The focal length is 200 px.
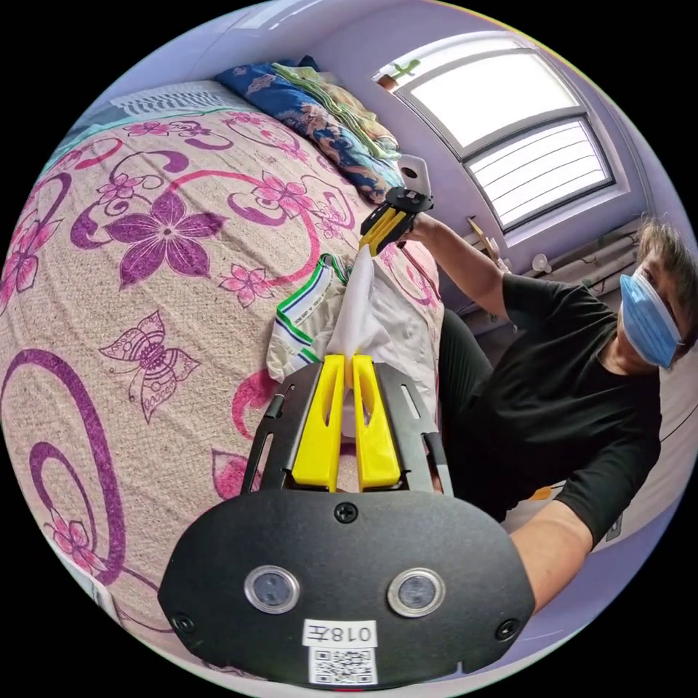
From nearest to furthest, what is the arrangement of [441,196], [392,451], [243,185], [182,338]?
[392,451]
[182,338]
[243,185]
[441,196]

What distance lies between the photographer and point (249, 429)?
20.9 centimetres

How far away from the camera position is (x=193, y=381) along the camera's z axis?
0.182 meters

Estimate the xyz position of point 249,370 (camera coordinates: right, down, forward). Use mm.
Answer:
(-127, 17, 231)

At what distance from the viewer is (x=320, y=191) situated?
1.622ft

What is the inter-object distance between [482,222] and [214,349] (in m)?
1.978

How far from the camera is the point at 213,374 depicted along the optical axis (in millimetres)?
200

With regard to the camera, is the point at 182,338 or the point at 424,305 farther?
the point at 424,305

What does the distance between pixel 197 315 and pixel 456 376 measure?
0.884 meters

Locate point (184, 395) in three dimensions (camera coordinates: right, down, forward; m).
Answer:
(-0.179, 0.042, 0.170)

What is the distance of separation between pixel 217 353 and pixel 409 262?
2.638 ft

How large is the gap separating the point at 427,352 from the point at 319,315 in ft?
1.192

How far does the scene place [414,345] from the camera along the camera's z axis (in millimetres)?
519

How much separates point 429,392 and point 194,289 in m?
0.512

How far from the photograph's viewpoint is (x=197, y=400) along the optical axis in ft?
0.589

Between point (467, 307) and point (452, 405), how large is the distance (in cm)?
153.2

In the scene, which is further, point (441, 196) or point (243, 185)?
point (441, 196)

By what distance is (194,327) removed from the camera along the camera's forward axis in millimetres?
196

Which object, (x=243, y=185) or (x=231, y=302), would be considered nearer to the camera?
(x=231, y=302)

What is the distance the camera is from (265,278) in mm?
286

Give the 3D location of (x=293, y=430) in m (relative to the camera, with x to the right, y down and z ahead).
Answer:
(-0.024, 0.029, 0.076)

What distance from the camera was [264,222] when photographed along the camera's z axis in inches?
12.33

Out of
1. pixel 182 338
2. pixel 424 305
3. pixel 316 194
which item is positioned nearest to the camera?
pixel 182 338
